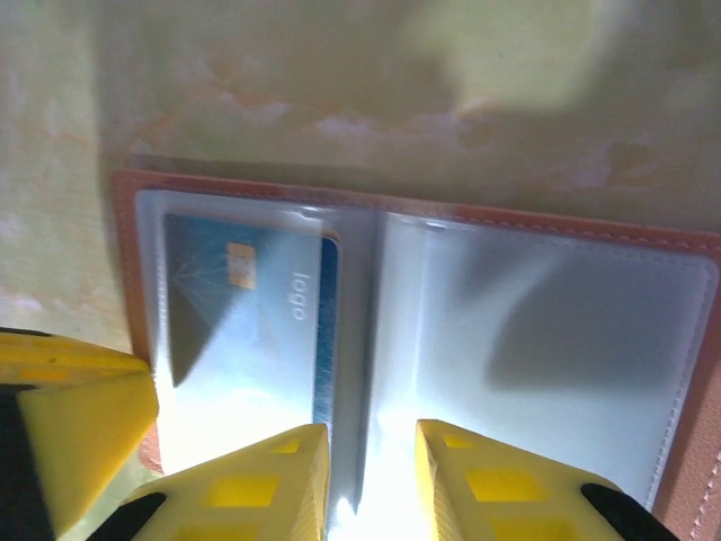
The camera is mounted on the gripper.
Hooking the thin credit card seen at (251, 290) and towing it rightward across the picture would take it which way, toward the centre or away from the centre? toward the centre
Which image half, left or right, should the arm drop a lid in so it shares a side with the thin credit card seen at (251, 290)? left
